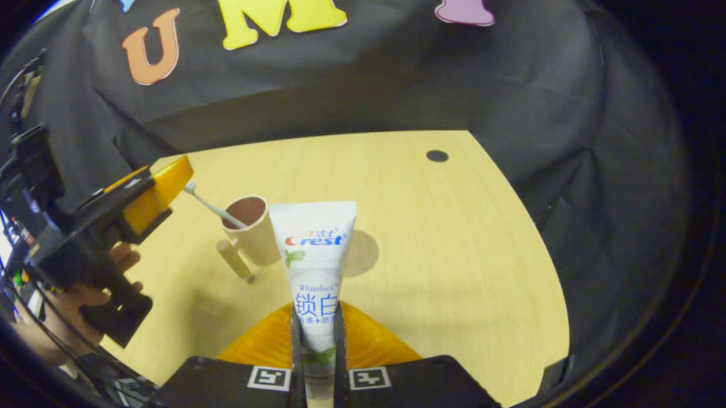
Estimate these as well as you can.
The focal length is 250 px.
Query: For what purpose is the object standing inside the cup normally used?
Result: Brushing teeth
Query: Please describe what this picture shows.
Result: A gripper holds a white Crest toothpaste tube above a light wooden table with a cup containing a toothbrush, while a hand holds another gripper at the left and colorful letters hang on a black backdrop.
Query: So how far away from us is the round tan coaster near (363, 253) in this picture in cm? Digits only.
Result: 36.5
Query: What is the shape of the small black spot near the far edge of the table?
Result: Round or oval
